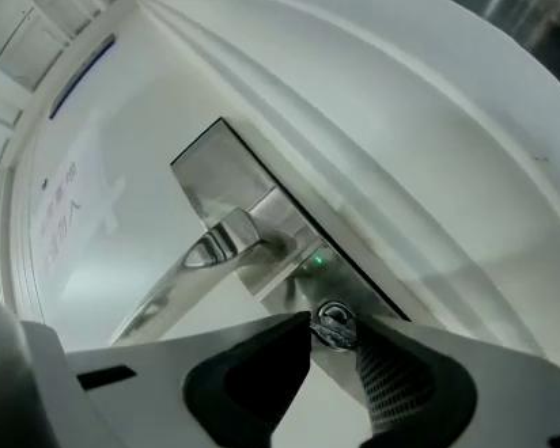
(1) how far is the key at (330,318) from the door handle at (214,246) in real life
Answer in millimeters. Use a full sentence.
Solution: Going straight from the door handle at (214,246) to the key at (330,318) covers 90 millimetres.
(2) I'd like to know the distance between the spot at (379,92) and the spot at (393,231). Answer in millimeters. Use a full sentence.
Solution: The distance separating the spot at (379,92) and the spot at (393,231) is roughly 91 millimetres.
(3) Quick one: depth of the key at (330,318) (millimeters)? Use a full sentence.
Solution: The key at (330,318) has a depth from the camera of 130 millimetres.
